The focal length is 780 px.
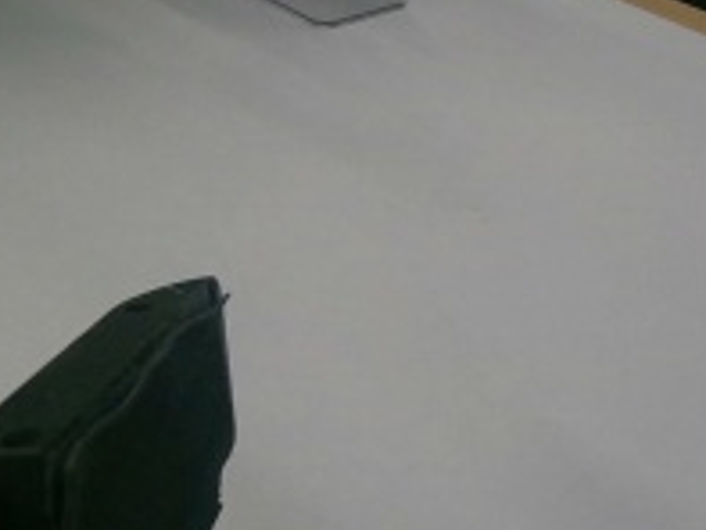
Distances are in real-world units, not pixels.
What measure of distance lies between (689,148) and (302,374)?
198 millimetres

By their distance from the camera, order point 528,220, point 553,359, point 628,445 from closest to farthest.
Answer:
point 628,445 < point 553,359 < point 528,220

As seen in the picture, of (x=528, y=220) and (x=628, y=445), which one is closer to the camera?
(x=628, y=445)

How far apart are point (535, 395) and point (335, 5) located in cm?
22.5

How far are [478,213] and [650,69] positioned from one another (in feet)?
0.538

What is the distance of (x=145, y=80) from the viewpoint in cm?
30.6

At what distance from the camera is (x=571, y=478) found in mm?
177

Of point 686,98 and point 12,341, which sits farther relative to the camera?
point 686,98

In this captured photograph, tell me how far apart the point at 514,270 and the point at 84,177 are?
0.136 metres

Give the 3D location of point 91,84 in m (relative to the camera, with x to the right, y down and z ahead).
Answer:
(-0.093, -0.066, 0.301)

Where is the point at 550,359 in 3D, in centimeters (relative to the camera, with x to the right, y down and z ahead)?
(5.4, 2.6, 20.7)

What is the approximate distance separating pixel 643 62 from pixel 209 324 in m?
0.333

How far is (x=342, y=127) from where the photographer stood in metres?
0.293

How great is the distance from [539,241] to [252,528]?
0.429ft

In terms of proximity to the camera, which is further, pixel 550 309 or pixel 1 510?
pixel 550 309

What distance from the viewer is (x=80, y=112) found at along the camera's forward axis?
0.932ft

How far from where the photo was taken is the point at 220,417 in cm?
9.7

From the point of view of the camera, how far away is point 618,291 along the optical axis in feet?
0.754

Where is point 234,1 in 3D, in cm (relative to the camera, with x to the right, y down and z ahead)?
(-5.3, -12.1, 37.2)

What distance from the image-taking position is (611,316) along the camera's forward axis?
0.221m

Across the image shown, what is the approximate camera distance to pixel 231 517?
0.166 meters

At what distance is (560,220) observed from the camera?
0.258 m

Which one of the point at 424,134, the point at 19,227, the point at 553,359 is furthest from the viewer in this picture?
the point at 424,134
